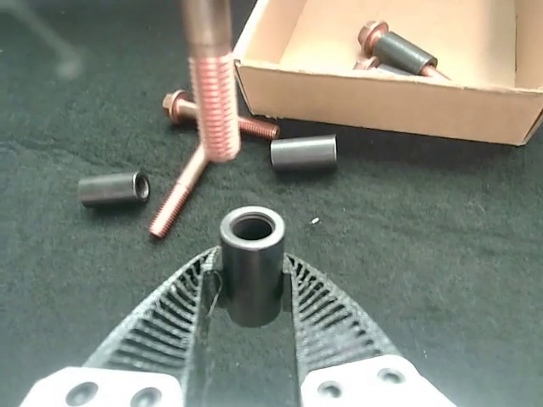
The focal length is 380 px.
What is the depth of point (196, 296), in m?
0.104
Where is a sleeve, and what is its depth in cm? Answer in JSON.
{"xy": [251, 255], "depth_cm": 10.8}
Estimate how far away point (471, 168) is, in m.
0.198
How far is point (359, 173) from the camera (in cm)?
20.9
